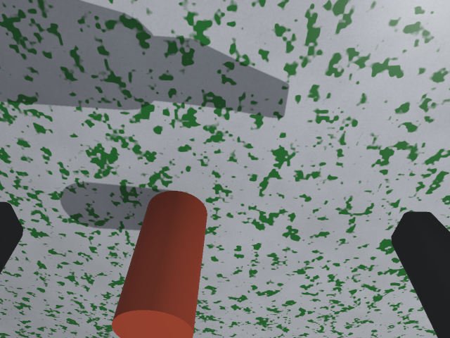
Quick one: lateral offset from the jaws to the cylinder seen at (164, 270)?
left: 0.8 inches
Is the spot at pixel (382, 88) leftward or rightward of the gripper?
right
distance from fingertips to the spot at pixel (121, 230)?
4.5 inches
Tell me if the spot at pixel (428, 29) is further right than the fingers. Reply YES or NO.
YES
